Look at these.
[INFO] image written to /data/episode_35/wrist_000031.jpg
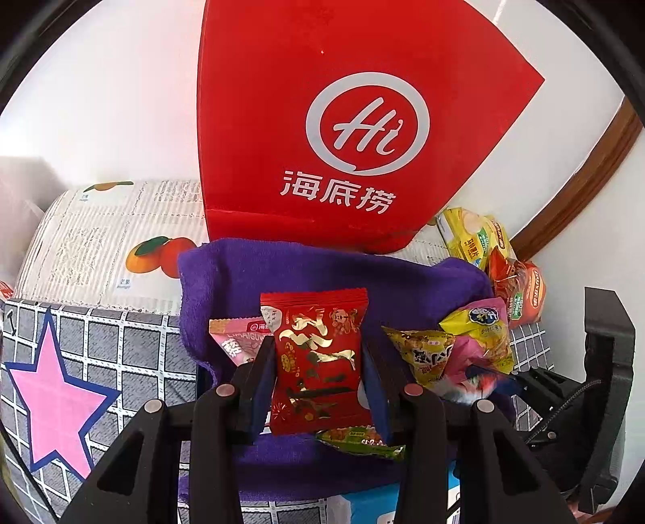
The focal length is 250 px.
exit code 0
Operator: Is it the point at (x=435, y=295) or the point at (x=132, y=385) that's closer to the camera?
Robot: the point at (x=132, y=385)
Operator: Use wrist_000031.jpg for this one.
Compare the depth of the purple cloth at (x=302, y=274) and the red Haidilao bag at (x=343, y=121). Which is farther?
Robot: the purple cloth
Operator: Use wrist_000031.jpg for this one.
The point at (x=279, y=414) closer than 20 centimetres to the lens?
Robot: yes
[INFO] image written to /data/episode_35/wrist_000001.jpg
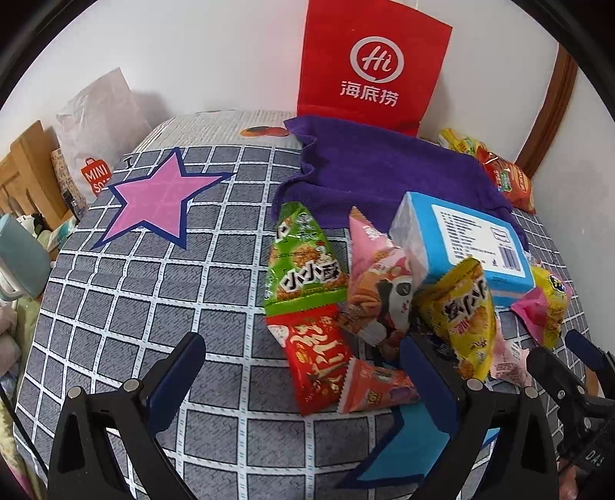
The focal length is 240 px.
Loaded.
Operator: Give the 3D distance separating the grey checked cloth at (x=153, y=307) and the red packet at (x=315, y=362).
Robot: 14 centimetres
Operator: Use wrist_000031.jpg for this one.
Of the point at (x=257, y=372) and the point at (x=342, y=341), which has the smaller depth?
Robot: the point at (x=257, y=372)
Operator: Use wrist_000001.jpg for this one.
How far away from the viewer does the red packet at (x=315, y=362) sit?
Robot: 14 centimetres
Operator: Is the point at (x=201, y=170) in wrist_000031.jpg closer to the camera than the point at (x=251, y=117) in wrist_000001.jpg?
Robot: yes
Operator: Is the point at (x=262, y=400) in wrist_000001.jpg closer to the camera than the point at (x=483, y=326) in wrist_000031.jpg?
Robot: yes
